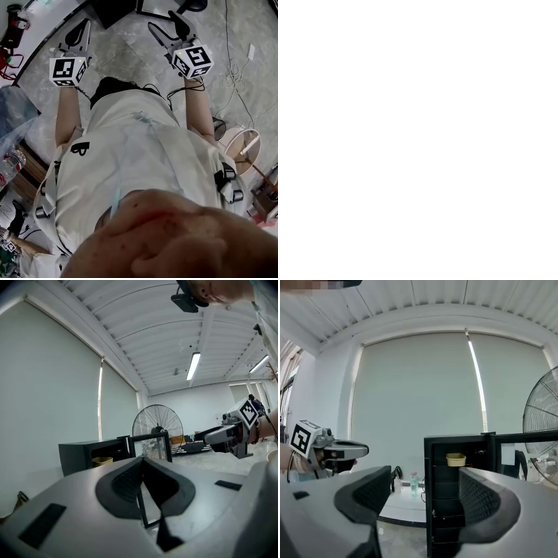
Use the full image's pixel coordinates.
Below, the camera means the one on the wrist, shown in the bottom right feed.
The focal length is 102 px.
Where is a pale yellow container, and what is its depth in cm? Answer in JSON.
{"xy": [455, 459], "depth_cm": 54.9}
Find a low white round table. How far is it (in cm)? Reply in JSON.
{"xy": [405, 505], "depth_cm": 89.6}
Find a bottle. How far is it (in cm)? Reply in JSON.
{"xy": [413, 484], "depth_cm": 96.3}
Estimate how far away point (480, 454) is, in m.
0.547
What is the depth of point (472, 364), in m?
1.183
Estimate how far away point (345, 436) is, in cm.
118.6
